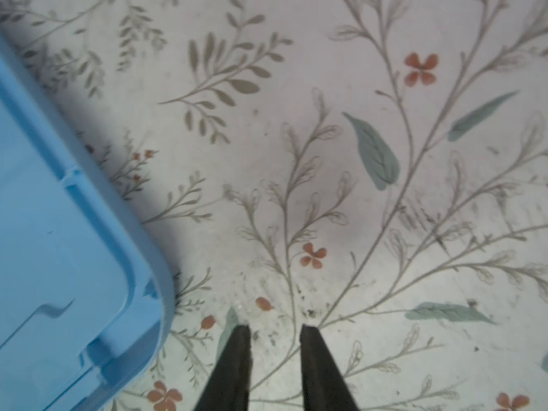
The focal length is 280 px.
Estimate how far from the lens point column 197, row 82 is. ~124 mm
distance from camera to point column 219, row 115? ~125 mm
At what distance from the camera does point column 235, row 294 appear? ~137 mm
Range to point column 540, row 247? ~111 mm
Would point column 222, row 70 be farther from the viewpoint than point column 132, row 348? no
Depth to point column 184, row 263, please. ~139 mm
